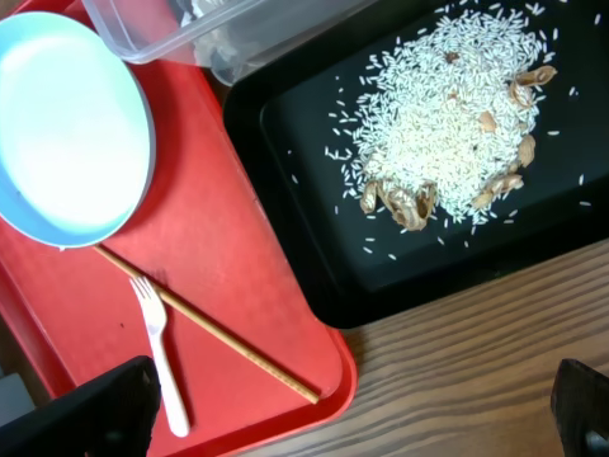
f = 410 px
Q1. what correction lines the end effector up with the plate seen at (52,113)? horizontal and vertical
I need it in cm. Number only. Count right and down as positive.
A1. [-25.7, -1.6]

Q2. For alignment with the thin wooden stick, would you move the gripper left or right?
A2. left

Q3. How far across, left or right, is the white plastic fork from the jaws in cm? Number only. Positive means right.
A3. -17.9

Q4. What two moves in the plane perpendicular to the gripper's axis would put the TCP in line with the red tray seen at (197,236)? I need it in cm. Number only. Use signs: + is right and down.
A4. [-13.4, 7.9]

